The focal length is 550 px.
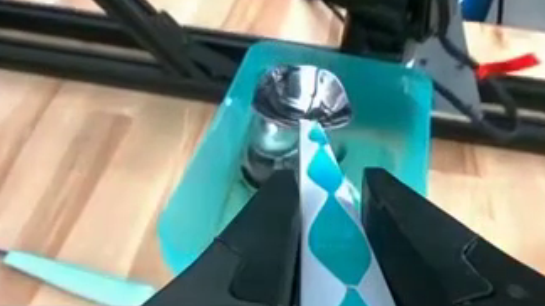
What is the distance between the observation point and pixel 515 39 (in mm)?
525

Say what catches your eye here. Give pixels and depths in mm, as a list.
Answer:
- green bin (402, 120): 392 mm
- light blue-handled spoon (327, 185): 99 mm

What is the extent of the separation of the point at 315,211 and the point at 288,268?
0.02 meters

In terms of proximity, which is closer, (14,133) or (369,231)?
(369,231)

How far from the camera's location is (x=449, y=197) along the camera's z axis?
37.7cm

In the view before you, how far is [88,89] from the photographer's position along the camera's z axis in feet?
1.44

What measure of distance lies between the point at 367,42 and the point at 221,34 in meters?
0.15

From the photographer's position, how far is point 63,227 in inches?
13.46

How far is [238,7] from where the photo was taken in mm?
539

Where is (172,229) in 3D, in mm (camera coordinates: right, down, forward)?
(-48, 36, 271)

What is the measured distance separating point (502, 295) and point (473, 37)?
507 millimetres

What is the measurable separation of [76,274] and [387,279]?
0.27 meters

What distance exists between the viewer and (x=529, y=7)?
7.374 feet

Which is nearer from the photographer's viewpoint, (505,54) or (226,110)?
(226,110)

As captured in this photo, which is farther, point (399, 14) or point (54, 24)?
point (54, 24)

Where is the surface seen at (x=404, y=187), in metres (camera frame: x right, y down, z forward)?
(0.023, 0.006, 0.098)

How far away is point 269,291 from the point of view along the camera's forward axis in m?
0.06

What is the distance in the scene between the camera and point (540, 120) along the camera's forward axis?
16.56 inches
